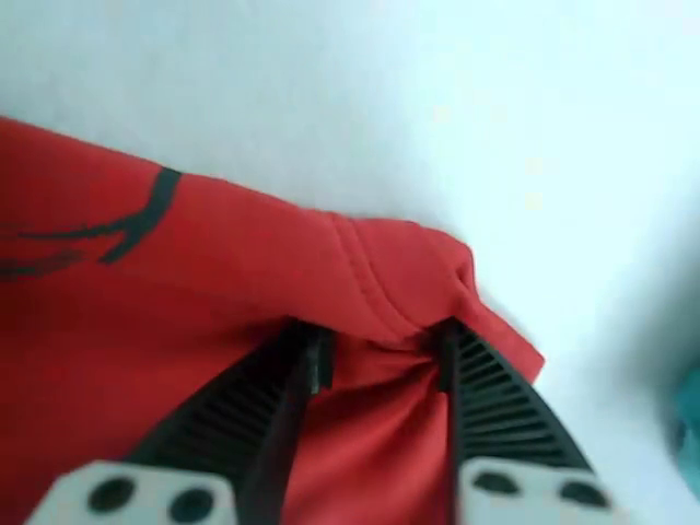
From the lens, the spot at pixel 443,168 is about 0.121m away.
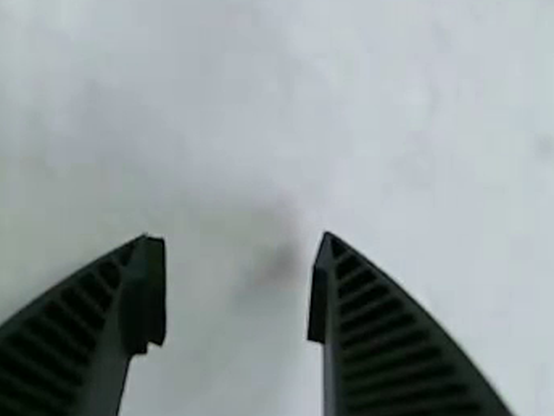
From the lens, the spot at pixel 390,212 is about 0.158m away.
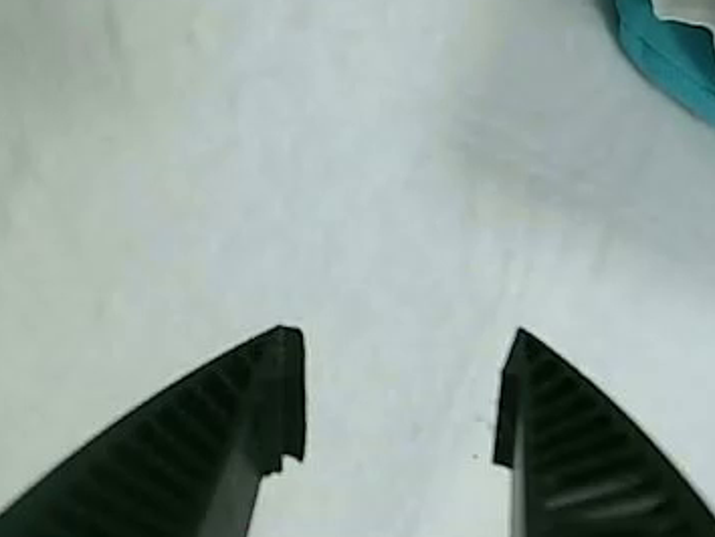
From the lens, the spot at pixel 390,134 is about 0.249m away.
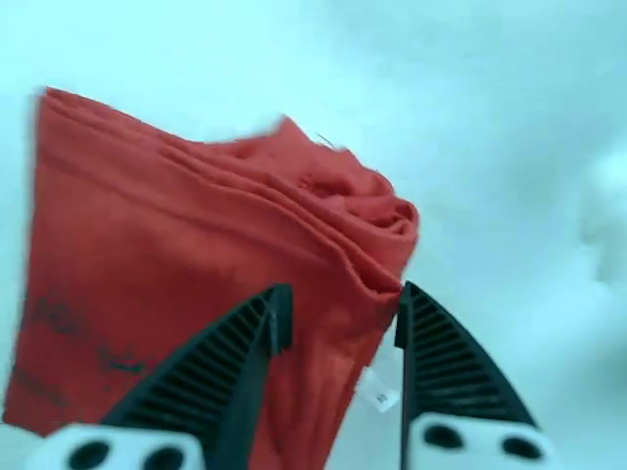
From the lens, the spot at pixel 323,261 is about 0.137m away.
